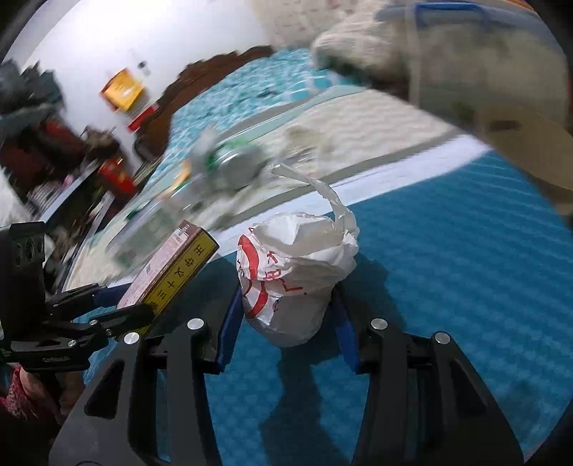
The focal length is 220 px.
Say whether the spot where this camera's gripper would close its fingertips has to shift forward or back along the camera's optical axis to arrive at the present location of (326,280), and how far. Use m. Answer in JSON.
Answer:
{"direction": "back", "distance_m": 0.037}

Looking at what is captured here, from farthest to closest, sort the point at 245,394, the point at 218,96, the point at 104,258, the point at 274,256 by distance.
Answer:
the point at 218,96 → the point at 104,258 → the point at 245,394 → the point at 274,256

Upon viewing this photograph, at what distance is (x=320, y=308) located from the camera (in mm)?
99

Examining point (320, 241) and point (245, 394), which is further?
point (245, 394)

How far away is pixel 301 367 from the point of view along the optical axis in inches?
4.55

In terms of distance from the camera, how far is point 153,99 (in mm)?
1660

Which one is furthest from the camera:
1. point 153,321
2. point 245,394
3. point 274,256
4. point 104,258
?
point 104,258

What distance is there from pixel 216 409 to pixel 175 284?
99 mm

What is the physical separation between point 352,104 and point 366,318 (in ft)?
1.282

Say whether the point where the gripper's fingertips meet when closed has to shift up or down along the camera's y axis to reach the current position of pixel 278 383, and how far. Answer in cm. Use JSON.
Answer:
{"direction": "down", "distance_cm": 5.7}

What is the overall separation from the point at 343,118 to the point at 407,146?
6.16 inches

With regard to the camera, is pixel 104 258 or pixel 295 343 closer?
pixel 295 343

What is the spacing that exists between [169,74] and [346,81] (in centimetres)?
204.9

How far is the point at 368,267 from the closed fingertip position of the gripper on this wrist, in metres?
0.057

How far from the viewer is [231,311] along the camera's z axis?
8.8cm

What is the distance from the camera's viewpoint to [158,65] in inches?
58.04

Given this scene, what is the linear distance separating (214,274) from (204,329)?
0.137 meters

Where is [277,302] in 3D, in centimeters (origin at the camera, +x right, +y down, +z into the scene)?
(-0.4, 2.9, 8.9)

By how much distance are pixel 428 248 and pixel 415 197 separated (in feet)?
0.170

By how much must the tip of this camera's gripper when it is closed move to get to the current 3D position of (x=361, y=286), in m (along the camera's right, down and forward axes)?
(0.047, -0.001, 0.005)

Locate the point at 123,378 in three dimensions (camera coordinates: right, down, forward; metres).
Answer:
(-0.050, 0.045, 0.043)

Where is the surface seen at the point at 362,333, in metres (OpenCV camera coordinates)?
(0.028, 0.038, 0.073)

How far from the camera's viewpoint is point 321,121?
34.8cm

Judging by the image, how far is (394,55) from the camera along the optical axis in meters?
0.367

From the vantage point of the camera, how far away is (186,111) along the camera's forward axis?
1.684 meters

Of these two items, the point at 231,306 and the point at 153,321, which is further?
the point at 153,321

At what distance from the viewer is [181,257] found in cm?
14.9
